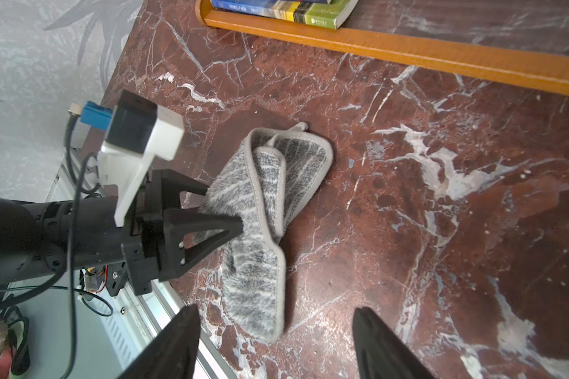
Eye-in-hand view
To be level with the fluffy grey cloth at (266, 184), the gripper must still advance 12.7 cm.
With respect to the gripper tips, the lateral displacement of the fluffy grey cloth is 0.9 cm left.
